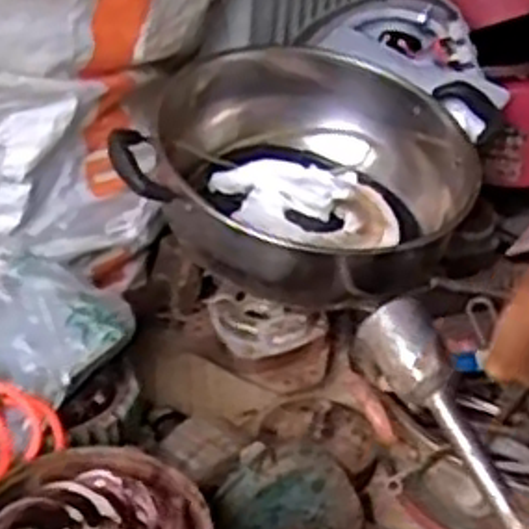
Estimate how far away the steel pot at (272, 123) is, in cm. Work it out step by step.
Endpoints: (111, 166), (481, 166)
Actual size ≈ 38.8 cm
Apparent size = 481 - 111 = 370 px
Focal length ≈ 1050 px
Distance = focal length × actual size / apparent size = 1050 × 38.8 / 370 = 110.1 cm
